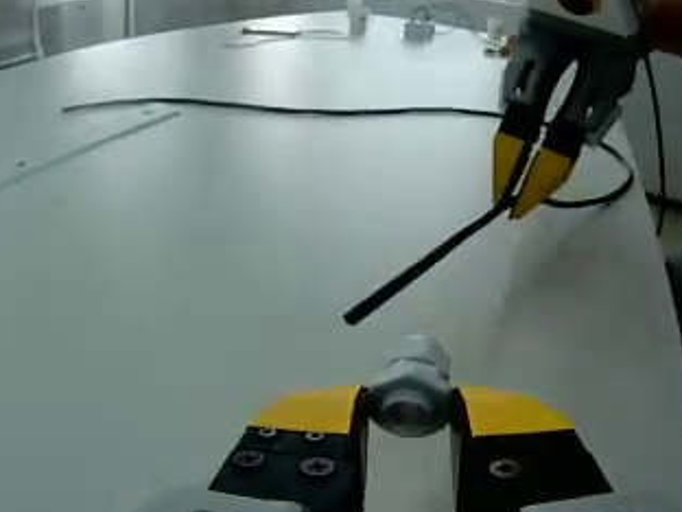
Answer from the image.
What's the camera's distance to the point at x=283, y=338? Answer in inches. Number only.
10.1
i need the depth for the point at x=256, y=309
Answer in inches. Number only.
10.9
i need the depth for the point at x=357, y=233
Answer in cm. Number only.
35.3
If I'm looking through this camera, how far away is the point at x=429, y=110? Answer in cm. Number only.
64.1
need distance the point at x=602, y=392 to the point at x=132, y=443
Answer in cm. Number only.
24.3
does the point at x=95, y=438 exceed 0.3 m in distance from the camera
No
